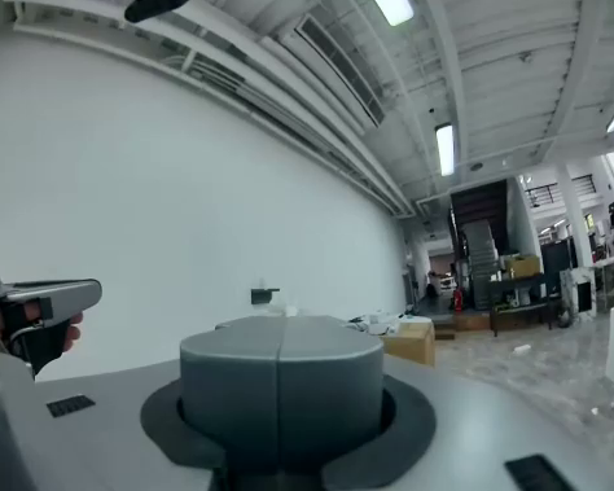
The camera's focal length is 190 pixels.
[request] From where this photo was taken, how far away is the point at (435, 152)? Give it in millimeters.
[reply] 2536 mm
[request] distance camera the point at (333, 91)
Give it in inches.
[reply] 57.3 in
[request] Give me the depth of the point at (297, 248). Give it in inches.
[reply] 64.5 in
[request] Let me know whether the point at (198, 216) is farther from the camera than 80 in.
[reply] No
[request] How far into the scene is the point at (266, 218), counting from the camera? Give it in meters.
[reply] 1.434 m
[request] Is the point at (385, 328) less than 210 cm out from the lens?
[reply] Yes
